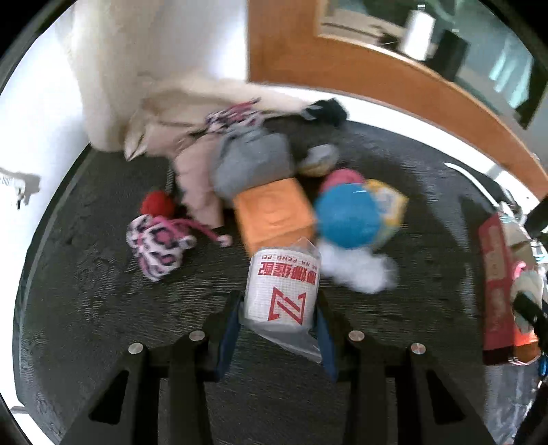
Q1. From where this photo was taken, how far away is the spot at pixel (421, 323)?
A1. Looks like 17.5 centimeters.

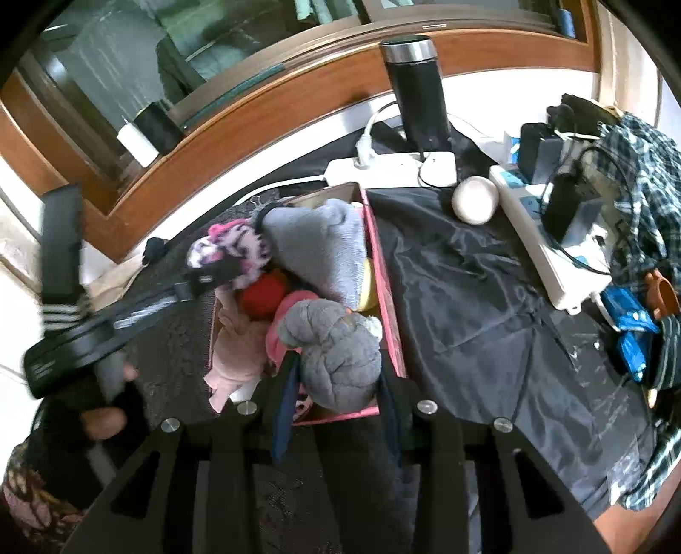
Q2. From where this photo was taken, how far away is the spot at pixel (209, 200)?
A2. Looks like 48.1 centimeters.

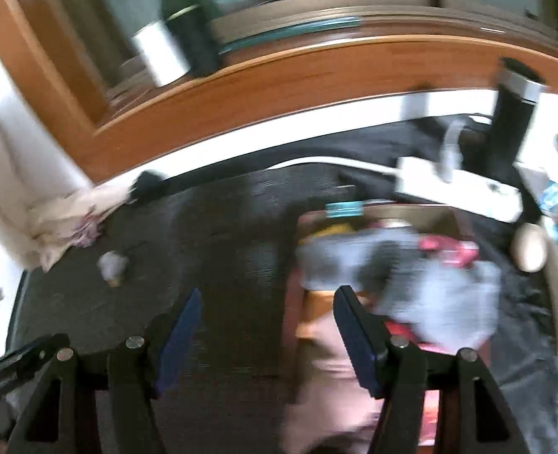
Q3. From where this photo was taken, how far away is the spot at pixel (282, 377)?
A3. Looks like 23.1 centimeters.

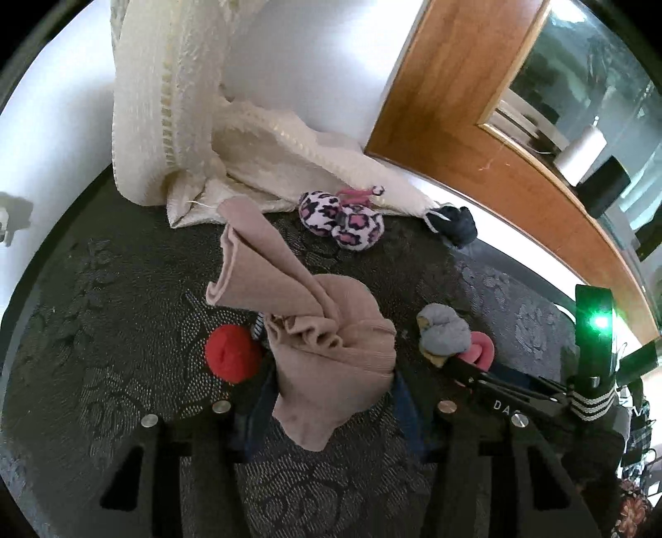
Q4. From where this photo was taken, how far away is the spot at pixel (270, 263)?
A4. Looks like 8.7 centimeters.

